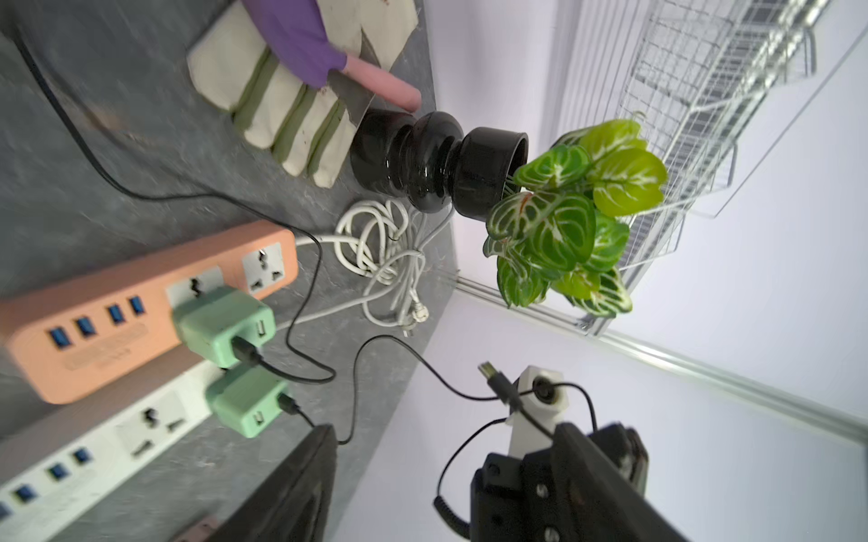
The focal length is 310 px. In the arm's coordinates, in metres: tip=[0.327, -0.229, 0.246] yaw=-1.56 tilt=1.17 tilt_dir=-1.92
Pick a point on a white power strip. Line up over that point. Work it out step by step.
White power strip: at (101, 424)
Going straight down, the gripper lands at: (51, 236)
Error right in the image: about -0.053 m (measured parallel to the ground, though from here the point appears right of the landing spot)
Error up in the image: about -0.084 m
Image right, in the arm's axes = (cos(yaw), sin(yaw)) = (cos(-1.56), sin(-1.56)) = (0.011, -1.000)
Image up, in the arm's axes = (-sin(yaw), cos(yaw)) = (1.000, 0.011)
Move = error right * image right + error up * image up = -0.053 * (0.011, -1.000) + (-0.084) * (1.000, 0.011) = (-0.085, 0.052) m
Target = tip + move = (0.327, -0.229) + (-0.085, 0.052) = (0.242, -0.177) m
Length of the move = sqrt((-0.085)^2 + 0.052^2) = 0.100 m
Lined up to begin with (within 0.02 m)? 0.100 >= 0.02, so no
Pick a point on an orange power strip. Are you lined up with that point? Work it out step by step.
Orange power strip: at (82, 330)
Going straight down, the gripper lands at: (51, 236)
Error right in the image: about -0.024 m (measured parallel to the ground, though from here the point appears right of the landing spot)
Error up in the image: about -0.033 m
Image right, in the arm's axes = (cos(yaw), sin(yaw)) = (cos(-1.56), sin(-1.56)) = (0.011, -1.000)
Image up, in the arm's axes = (-sin(yaw), cos(yaw)) = (1.000, 0.011)
Move = error right * image right + error up * image up = -0.024 * (0.011, -1.000) + (-0.033) * (1.000, 0.011) = (-0.033, 0.024) m
Target = tip + move = (0.327, -0.229) + (-0.033, 0.024) = (0.294, -0.205) m
Length of the move = sqrt((-0.033)^2 + 0.024^2) = 0.041 m
Lined up (within 0.02 m)? 0.041 >= 0.02, so no
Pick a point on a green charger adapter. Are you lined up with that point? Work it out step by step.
Green charger adapter: at (224, 315)
Going straight down, the gripper lands at: (51, 236)
Error right in the image: about 0.020 m
Error up in the image: about -0.056 m
Image right, in the arm's axes = (cos(yaw), sin(yaw)) = (cos(-1.56), sin(-1.56)) = (0.011, -1.000)
Image up, in the arm's axes = (-sin(yaw), cos(yaw)) = (1.000, 0.011)
Move = error right * image right + error up * image up = 0.020 * (0.011, -1.000) + (-0.056) * (1.000, 0.011) = (-0.056, -0.021) m
Target = tip + move = (0.327, -0.229) + (-0.056, -0.021) = (0.271, -0.250) m
Length of the move = sqrt((-0.056)^2 + (-0.021)^2) = 0.060 m
Lined up (within 0.02 m)? 0.060 >= 0.02, so no
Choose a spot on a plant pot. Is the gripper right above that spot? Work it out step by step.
Plant pot: at (414, 159)
Going straight down, the gripper lands at: (51, 236)
Error right in the image: about 0.226 m
Error up in the image: about -0.047 m (measured parallel to the ground, though from here the point appears above the landing spot)
Image right, in the arm's axes = (cos(yaw), sin(yaw)) = (cos(-1.56), sin(-1.56)) = (0.011, -1.000)
Image up, in the arm's axes = (-sin(yaw), cos(yaw)) = (1.000, 0.011)
Move = error right * image right + error up * image up = 0.226 * (0.011, -1.000) + (-0.047) * (1.000, 0.011) = (-0.045, -0.227) m
Target = tip + move = (0.327, -0.229) + (-0.045, -0.227) = (0.282, -0.456) m
Length of the move = sqrt((-0.045)^2 + (-0.227)^2) = 0.231 m
Lined up (within 0.02 m)? 0.231 >= 0.02, so no
